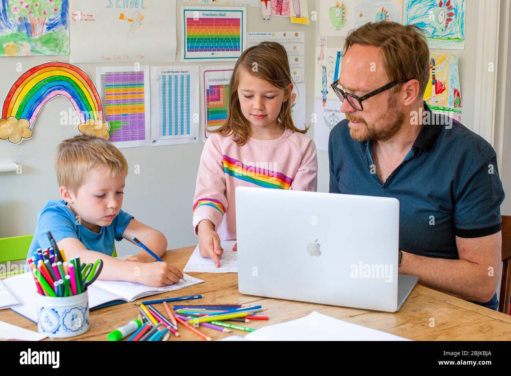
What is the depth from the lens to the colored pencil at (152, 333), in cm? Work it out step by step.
Edges: (142, 341), (161, 323)
True size across the view ≈ 5.0 cm
Apparent size = sqrt((161 - 142)^2 + (341 - 323)^2) = 26 px
Focal length ≈ 550 px
Distance = focal length * true size / apparent size = 550 * 5.0 / 26 = 105.8 cm
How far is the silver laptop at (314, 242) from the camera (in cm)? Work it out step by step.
Edges: (237, 265), (417, 278)
True size across the view ≈ 38.9 cm
Apparent size = sqrt((417 - 237)^2 + (278 - 265)^2) = 180 px
Distance = focal length * true size / apparent size = 550 * 38.9 / 180 = 118.9 cm
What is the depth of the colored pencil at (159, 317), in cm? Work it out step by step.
Edges: (147, 305), (173, 327)
True size across the view ≈ 7.1 cm
Apparent size = sqrt((173 - 147)^2 + (327 - 305)^2) = 34 px
Distance = focal length * true size / apparent size = 550 * 7.1 / 34 = 114.9 cm
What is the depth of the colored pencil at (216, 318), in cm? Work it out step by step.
Edges: (188, 321), (250, 313)
True size across the view ≈ 12.9 cm
Apparent size = sqrt((250 - 188)^2 + (321 - 313)^2) = 63 px
Distance = focal length * true size / apparent size = 550 * 12.9 / 63 = 112.6 cm
